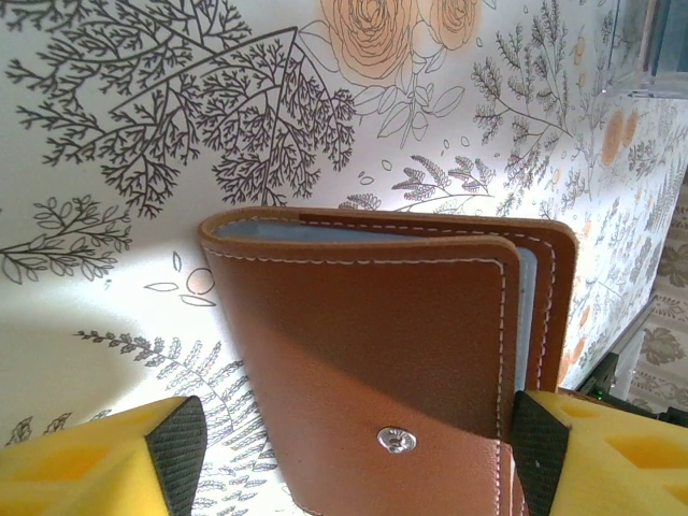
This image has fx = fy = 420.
Query: Please report the distance between the lens and the point at (x=220, y=235). Use cm. Roughly is fine. Reply in plain English.
Result: From where the picture was taken, the point at (x=220, y=235) is about 10 centimetres away.
Query: I'm trying to tell which is farther from the camera, the point at (x=313, y=45) or the point at (x=82, y=71). Reply in plain English.
Result: From the camera's viewpoint, the farther of the point at (x=313, y=45) and the point at (x=82, y=71) is the point at (x=313, y=45).
Query: Okay, the point at (x=162, y=242) versus the point at (x=439, y=117): which one's closer to the camera? Reply in plain English.
Result: Between the point at (x=162, y=242) and the point at (x=439, y=117), the one more in the foreground is the point at (x=162, y=242).
Query: between the point at (x=309, y=59) and the point at (x=602, y=122) which is further from camera
Reply in plain English.
Result: Ranking the point at (x=309, y=59) and the point at (x=602, y=122) by depth, the farther comes out as the point at (x=602, y=122).
